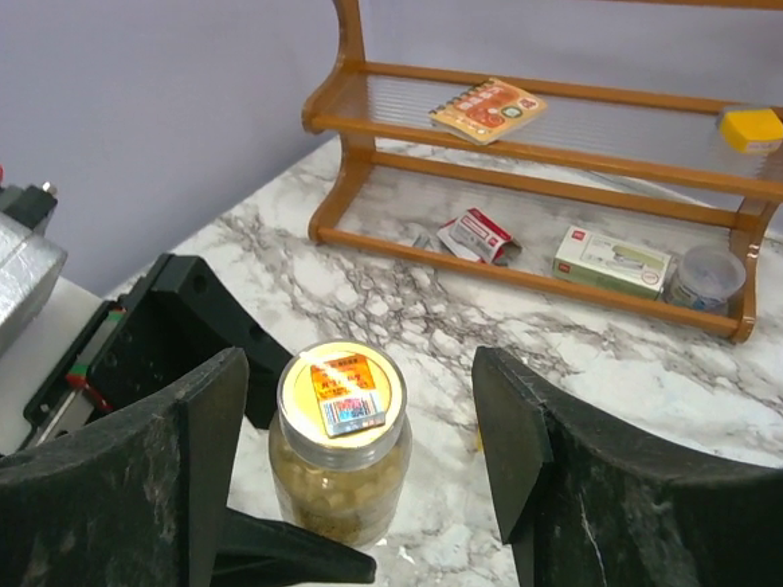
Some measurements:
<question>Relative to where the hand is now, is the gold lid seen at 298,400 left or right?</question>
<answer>Left, I think.</answer>
